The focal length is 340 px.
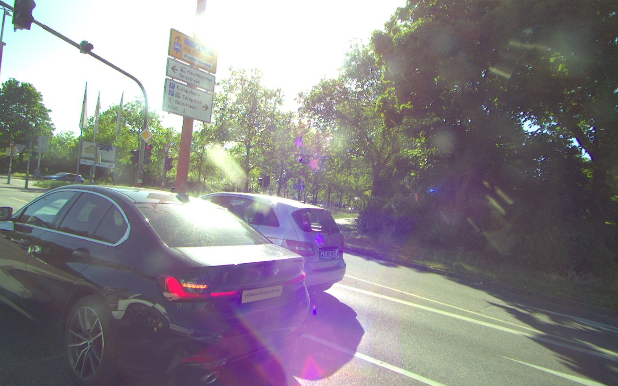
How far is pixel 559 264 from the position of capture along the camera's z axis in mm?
10833

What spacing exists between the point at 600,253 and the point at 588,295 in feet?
8.59

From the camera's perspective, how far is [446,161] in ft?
42.8

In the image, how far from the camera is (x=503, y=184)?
16.6 m

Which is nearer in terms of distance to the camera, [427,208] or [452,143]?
[452,143]

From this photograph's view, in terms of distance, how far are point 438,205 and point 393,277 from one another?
372 inches

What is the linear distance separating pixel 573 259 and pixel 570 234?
78cm

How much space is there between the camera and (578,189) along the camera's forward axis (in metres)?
13.7

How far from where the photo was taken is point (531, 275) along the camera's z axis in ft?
36.3

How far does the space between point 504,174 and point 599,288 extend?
6.74 m

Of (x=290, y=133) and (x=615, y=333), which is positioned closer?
(x=615, y=333)

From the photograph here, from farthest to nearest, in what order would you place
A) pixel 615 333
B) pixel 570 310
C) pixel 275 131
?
pixel 275 131 → pixel 570 310 → pixel 615 333

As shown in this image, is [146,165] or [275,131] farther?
[275,131]

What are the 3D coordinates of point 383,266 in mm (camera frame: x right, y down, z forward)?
(2409, 2289, 11105)

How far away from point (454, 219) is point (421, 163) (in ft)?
8.48

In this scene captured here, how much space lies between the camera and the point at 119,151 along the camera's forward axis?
38.8 meters

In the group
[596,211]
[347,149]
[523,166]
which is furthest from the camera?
[347,149]

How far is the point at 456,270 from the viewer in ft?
35.4

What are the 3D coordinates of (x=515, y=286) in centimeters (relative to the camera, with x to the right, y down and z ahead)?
(569, 249, 949)

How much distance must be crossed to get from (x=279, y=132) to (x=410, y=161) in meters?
20.7

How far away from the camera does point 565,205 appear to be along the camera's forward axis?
13.1m

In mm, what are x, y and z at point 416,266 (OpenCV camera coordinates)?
(3584, 2370, 11441)

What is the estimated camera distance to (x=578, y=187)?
44.8 ft
